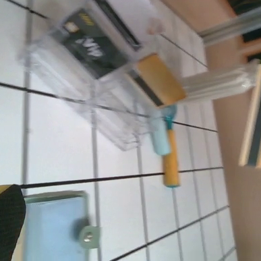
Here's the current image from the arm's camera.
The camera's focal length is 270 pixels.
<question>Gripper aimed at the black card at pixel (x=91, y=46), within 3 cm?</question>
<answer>no</answer>
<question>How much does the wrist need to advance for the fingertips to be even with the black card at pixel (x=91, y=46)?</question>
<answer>237 mm</answer>
